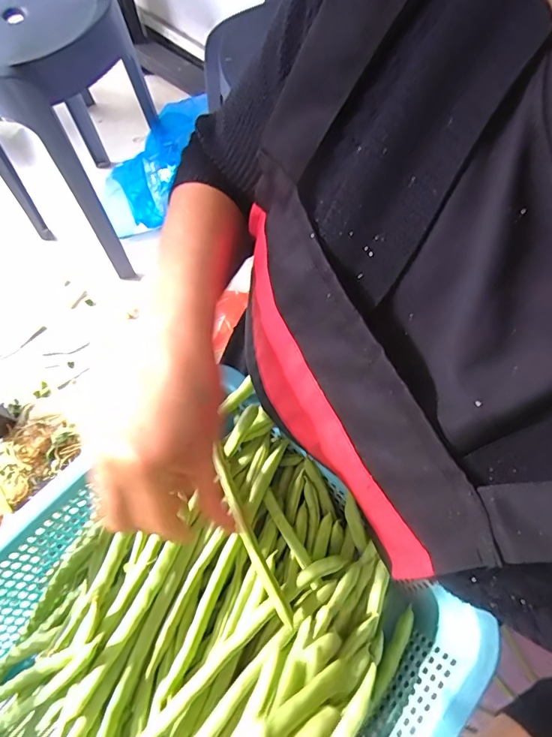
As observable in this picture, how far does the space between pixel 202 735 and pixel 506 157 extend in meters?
0.37

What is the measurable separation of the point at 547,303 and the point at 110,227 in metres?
0.91

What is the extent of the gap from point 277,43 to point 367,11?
3.20 inches

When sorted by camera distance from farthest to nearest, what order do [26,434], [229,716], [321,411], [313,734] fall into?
[26,434] > [229,716] > [321,411] > [313,734]

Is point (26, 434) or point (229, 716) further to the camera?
point (26, 434)

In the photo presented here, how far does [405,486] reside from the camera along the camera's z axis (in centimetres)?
23.2

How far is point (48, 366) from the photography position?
0.93 metres

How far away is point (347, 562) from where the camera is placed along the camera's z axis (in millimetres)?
318

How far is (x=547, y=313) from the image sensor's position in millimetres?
170

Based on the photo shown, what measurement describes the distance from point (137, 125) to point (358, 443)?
1.23 metres

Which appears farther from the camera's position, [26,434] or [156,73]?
[156,73]

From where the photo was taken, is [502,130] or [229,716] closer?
[502,130]

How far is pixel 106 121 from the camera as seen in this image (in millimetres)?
1215

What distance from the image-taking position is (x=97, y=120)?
1204 mm

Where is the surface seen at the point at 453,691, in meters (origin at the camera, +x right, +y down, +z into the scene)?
(0.109, 0.199, 0.273)

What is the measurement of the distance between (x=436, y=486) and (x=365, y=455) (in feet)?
0.13

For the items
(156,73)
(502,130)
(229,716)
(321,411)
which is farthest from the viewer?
(156,73)

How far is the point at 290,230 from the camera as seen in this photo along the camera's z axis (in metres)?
0.25

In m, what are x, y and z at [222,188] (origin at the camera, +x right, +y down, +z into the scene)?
(-0.042, -0.141, 0.346)

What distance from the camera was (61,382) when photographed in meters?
0.92

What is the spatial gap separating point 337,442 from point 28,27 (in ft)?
2.61

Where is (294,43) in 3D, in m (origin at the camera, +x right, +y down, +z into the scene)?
(0.010, -0.176, 0.240)

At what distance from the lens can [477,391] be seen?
19.3 cm
